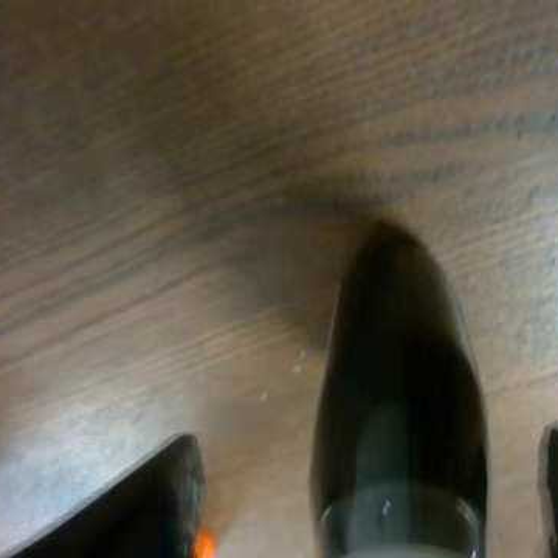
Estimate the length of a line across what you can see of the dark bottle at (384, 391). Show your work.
Real span ≈ 2.9 cm
Edges: (323, 391), (479, 391)
Span in the image = 479 − 323 = 156 px
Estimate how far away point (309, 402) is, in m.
0.17
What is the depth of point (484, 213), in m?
0.14
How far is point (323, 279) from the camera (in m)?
0.15
